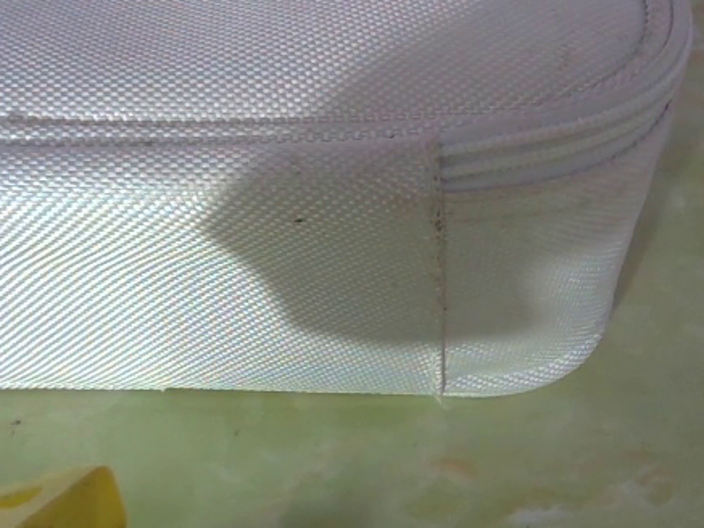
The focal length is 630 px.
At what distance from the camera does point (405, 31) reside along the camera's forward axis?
0.12 m

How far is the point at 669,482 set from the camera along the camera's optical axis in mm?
150

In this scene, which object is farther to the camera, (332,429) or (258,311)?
(332,429)

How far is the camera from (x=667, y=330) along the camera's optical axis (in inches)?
6.93

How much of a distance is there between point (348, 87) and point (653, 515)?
123 mm

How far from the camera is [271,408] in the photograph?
0.18 metres

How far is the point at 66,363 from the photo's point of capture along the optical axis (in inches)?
6.75

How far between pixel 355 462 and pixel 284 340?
0.131 feet

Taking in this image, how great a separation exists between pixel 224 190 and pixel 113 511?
5.3 cm

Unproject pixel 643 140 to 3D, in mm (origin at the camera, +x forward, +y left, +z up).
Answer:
(109, -53, 23)

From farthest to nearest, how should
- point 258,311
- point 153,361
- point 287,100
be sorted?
point 153,361 → point 258,311 → point 287,100

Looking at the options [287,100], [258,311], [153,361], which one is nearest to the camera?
[287,100]

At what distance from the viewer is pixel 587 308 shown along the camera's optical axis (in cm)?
14.5

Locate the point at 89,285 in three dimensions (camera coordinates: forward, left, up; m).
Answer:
(0.141, 0.056, -0.005)

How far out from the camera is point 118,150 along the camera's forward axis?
11.3cm

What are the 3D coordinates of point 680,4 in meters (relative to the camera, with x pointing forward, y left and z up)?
(0.117, -0.066, 0.052)

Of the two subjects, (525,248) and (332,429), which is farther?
(332,429)

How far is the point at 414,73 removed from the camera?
0.366ft

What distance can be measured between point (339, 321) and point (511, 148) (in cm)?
5.9

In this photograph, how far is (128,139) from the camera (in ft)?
0.37

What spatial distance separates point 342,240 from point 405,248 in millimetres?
12

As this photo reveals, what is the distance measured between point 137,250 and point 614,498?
12.4 centimetres

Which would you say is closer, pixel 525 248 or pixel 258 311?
pixel 525 248
